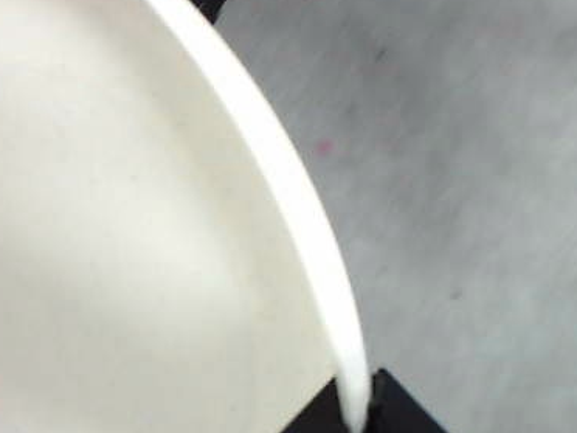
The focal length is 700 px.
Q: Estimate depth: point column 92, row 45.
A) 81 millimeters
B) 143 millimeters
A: B) 143 millimeters
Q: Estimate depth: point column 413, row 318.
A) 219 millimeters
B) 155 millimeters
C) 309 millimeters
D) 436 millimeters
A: D) 436 millimeters
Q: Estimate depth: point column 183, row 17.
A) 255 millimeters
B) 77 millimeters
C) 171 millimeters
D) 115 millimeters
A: D) 115 millimeters
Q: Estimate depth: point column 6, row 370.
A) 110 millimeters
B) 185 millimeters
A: B) 185 millimeters
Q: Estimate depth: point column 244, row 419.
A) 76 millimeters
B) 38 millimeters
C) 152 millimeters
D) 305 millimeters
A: C) 152 millimeters
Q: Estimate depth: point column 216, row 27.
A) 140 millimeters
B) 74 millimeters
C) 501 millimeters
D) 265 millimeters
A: C) 501 millimeters
